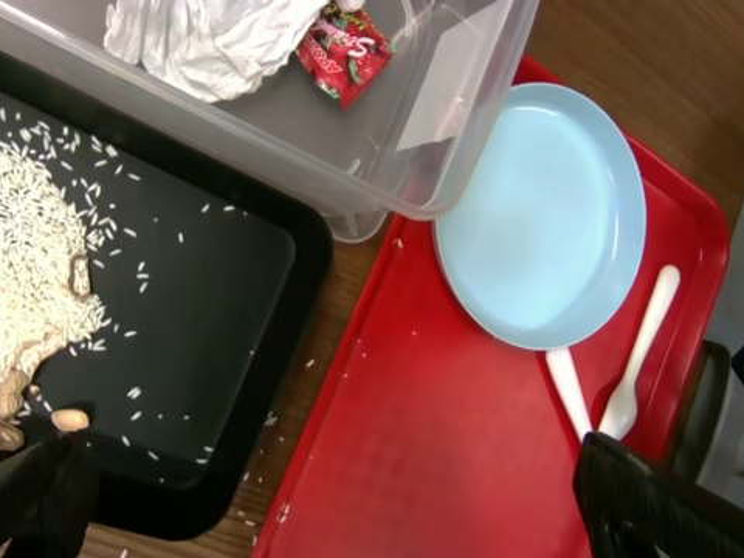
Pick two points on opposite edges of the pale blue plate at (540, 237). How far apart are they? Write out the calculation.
Physical size ≈ 18.1 cm
Edges: (490, 331), (610, 119)
Size in pixels = sqrt((610 - 490)^2 + (331 - 119)^2) = 244 px
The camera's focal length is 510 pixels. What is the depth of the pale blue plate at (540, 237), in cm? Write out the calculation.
Depth = focal length * physical size / size in pixels = 510 * 18.1 / 244 = 37.8 cm
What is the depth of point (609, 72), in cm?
39.5
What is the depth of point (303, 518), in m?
0.32
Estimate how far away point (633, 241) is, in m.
0.38
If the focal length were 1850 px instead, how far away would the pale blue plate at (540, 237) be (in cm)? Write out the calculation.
Depth = focal length * physical size / size in pixels = 1850 * 18.1 / 244 = 137.2 cm
